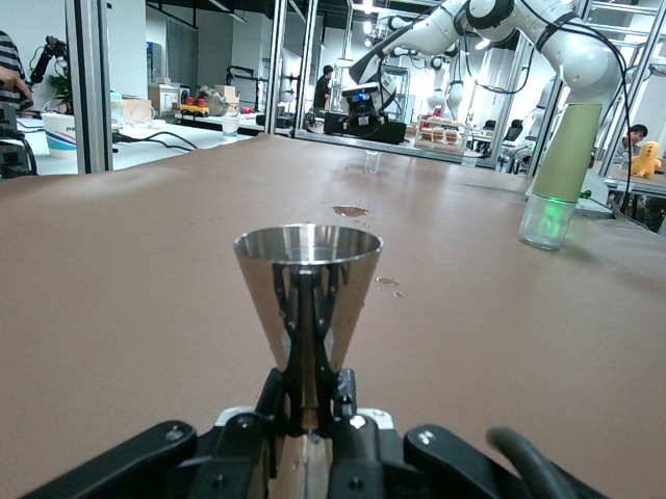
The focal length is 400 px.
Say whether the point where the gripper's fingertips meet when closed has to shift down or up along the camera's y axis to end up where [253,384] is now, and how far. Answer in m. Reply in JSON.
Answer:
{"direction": "down", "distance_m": 0.023}

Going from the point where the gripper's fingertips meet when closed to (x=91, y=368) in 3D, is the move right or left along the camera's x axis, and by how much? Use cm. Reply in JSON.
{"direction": "left", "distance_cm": 14.6}

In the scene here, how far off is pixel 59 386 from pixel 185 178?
24.04 inches

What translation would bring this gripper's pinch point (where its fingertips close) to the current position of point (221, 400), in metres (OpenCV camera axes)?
(-0.060, 0.027, 0.081)

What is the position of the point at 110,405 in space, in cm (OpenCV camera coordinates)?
(-12.9, 8.7, 22.9)

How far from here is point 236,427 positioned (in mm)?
116

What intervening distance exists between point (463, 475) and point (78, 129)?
737mm

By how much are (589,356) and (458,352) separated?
12.8 centimetres

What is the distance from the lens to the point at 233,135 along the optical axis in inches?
60.69

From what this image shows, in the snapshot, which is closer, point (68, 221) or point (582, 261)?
point (68, 221)

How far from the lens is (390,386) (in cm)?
28.1

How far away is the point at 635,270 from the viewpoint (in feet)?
2.04

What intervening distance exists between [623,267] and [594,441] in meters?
0.48

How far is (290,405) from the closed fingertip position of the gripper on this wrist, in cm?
3.1

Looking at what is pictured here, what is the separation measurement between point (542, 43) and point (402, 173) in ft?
1.62

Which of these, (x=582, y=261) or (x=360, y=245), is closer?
(x=360, y=245)

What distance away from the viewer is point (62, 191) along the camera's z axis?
0.58m

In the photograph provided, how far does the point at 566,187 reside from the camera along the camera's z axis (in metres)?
0.64

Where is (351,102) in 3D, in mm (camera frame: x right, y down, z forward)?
(48, -480, 1273)

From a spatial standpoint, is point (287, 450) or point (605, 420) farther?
point (605, 420)

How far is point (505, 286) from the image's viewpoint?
0.49 m

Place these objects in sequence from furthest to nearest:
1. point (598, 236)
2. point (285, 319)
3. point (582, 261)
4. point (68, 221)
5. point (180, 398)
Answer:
point (598, 236) > point (582, 261) > point (68, 221) > point (180, 398) > point (285, 319)

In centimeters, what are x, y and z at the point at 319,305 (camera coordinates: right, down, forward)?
(-0.4, 1.4, 11.0)

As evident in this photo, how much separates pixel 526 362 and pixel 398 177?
915 mm

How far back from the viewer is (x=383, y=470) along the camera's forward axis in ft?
0.32

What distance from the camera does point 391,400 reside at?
0.875 feet

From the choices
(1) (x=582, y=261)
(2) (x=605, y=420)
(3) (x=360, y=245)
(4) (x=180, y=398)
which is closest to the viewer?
(3) (x=360, y=245)
